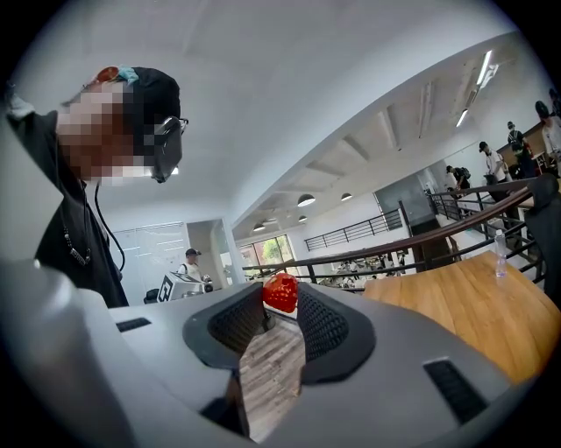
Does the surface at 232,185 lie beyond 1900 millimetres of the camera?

Yes

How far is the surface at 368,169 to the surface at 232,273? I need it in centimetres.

About 533 centimetres

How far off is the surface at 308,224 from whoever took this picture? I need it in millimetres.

About 6582 millimetres

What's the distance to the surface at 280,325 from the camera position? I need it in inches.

About 62 inches

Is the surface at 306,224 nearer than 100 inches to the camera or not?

No

